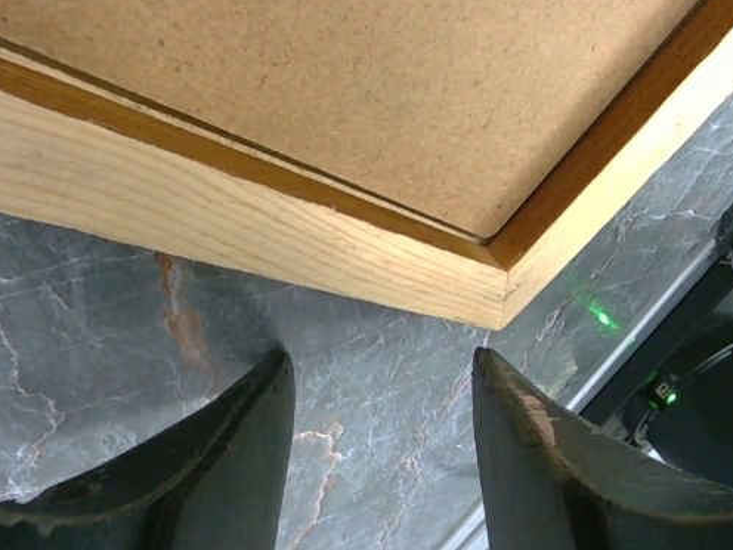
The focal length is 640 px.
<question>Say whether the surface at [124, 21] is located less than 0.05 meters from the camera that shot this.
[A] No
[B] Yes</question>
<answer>A</answer>
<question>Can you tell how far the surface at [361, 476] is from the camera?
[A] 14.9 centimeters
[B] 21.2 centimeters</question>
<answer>B</answer>
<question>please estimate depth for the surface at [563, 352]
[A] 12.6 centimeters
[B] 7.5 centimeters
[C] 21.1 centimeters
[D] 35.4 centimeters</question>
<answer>C</answer>
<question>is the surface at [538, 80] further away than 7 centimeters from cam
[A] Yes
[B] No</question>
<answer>A</answer>
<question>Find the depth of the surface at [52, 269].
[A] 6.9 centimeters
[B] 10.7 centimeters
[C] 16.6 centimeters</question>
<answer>B</answer>
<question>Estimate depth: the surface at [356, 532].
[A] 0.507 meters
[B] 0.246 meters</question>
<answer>B</answer>
